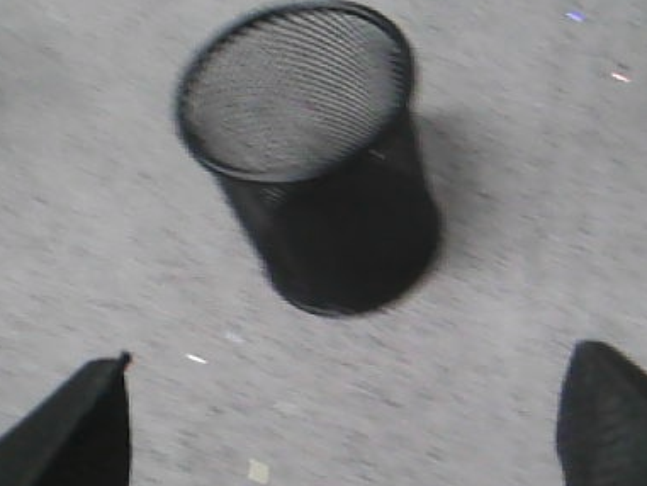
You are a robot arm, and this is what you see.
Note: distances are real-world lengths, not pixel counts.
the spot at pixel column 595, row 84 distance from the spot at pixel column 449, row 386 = 16.8 centimetres
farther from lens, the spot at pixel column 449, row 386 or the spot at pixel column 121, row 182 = the spot at pixel column 121, row 182
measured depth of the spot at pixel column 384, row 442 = 31.0 centimetres
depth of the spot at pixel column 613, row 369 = 10.2 centimetres
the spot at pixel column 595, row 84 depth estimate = 38.8 centimetres
